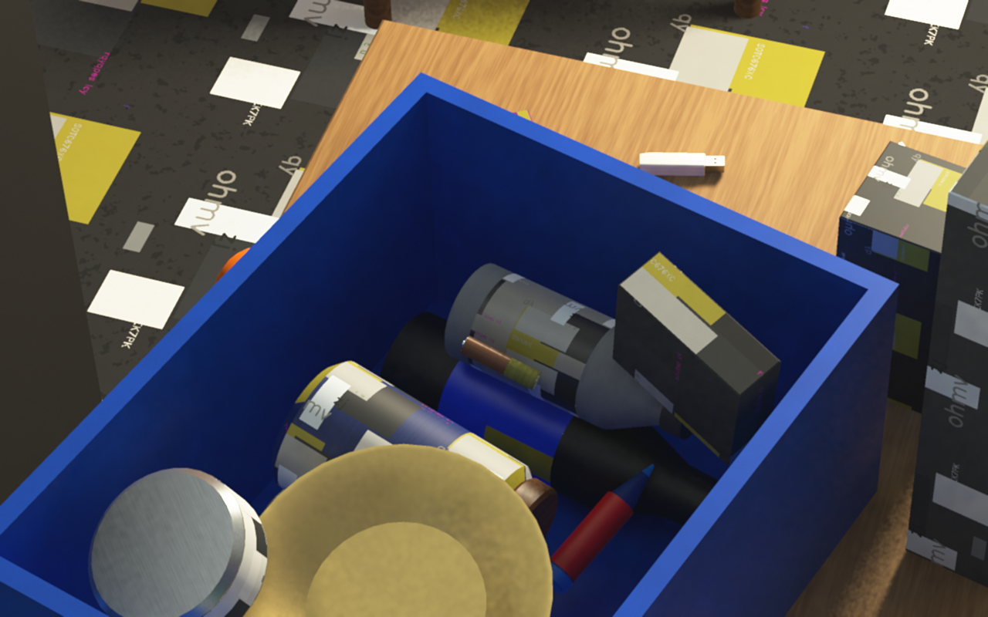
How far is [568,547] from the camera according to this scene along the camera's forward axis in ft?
5.43

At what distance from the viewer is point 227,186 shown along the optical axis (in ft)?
9.96

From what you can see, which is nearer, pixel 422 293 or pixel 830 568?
pixel 830 568

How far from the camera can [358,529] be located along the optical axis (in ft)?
5.08

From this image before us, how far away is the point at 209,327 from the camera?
1605 millimetres

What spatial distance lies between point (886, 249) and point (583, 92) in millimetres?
324

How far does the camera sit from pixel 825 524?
1668mm

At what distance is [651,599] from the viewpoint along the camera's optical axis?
4.827 feet

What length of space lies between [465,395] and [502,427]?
28 mm

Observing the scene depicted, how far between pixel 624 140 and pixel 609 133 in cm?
1.1

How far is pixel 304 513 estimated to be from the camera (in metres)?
1.55

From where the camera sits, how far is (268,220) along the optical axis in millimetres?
3004

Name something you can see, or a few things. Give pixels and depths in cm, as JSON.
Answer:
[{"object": "box", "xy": [694, 357], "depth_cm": 155.6}, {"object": "plug", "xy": [681, 163], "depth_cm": 189.2}]

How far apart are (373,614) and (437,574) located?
0.04 metres

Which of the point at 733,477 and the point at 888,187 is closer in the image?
the point at 733,477

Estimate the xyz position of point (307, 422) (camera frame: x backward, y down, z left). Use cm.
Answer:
(-157.1, 5.8, 9.4)

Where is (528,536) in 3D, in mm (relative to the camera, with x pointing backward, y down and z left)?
(-1519, 112, -17)

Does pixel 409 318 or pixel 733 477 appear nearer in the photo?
pixel 733 477
